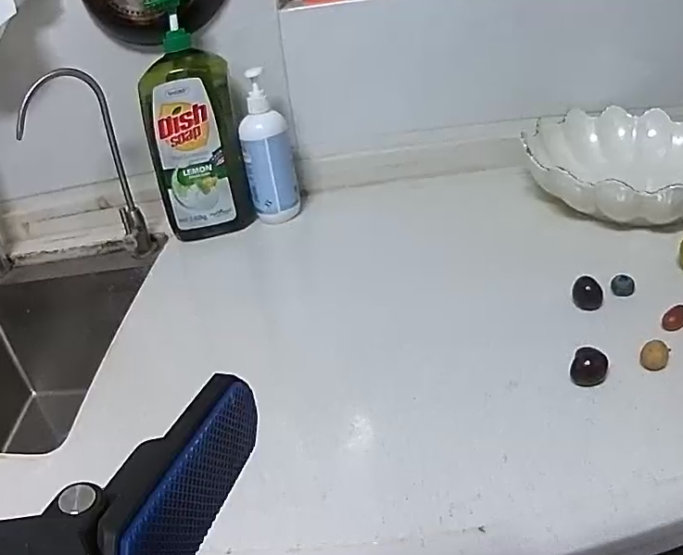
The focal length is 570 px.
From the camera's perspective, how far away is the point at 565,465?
329mm

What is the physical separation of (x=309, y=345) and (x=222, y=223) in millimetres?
272

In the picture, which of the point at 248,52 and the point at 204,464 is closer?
the point at 204,464

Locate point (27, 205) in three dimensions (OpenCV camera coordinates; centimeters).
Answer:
(-51.5, -9.6, 81.5)

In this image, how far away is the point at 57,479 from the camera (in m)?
0.39

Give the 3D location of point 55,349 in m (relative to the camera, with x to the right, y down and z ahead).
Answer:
(-0.436, 0.114, 0.776)

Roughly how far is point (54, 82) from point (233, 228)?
0.36 m

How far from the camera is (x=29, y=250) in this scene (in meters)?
0.82

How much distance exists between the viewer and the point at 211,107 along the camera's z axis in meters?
0.64

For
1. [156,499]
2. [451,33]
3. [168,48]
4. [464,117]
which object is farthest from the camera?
[464,117]

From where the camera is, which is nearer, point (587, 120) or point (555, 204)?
point (555, 204)

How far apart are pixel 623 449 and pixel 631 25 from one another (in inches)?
23.98

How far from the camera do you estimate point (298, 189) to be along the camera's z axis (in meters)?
0.72

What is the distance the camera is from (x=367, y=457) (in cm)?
37.3

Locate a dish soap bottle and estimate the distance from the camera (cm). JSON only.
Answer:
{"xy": [194, 144], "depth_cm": 64.7}

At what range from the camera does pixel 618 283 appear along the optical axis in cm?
46.0

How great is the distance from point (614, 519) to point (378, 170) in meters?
0.57

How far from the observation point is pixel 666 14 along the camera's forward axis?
0.64 meters

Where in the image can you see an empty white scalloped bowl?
(637, 176)
